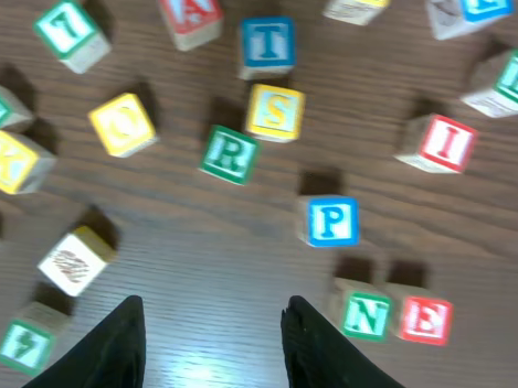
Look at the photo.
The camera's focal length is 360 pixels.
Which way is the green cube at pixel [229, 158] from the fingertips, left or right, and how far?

Right 1.2 cm

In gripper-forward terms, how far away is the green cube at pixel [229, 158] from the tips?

About 13.8 cm

